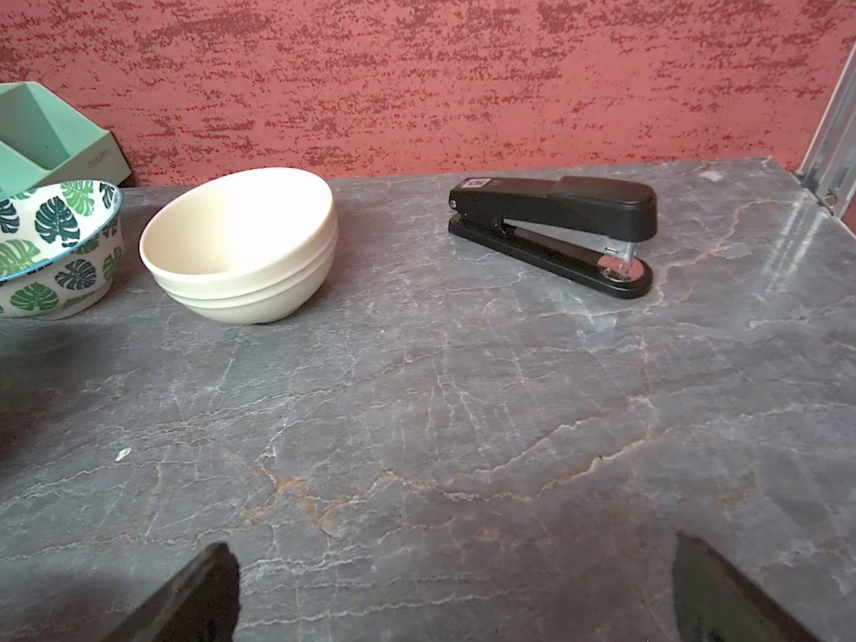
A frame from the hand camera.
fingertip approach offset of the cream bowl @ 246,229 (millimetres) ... 248
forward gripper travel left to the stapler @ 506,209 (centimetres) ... 25.0
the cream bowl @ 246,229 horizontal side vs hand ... left
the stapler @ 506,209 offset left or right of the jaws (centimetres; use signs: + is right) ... 4.0
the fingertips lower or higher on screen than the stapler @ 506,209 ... lower
